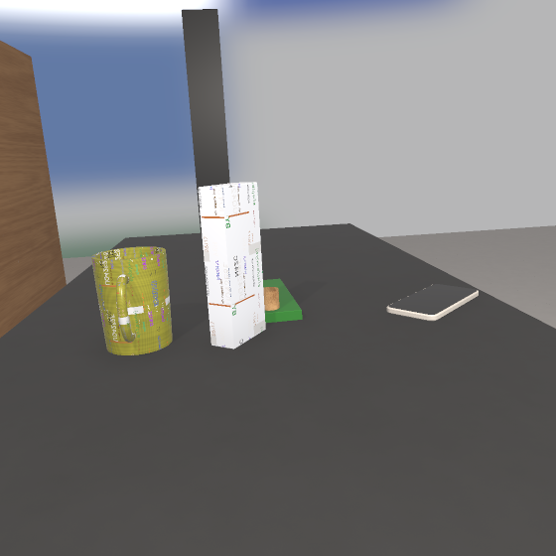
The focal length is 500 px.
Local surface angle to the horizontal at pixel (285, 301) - 0°
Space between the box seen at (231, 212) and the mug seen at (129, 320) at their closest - 4.8 cm
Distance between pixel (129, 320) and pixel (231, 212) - 16.0 cm
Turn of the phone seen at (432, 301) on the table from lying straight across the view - 47°
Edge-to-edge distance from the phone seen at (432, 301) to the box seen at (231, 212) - 16.4 cm
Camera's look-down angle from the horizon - 14°
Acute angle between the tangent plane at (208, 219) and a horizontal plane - 90°
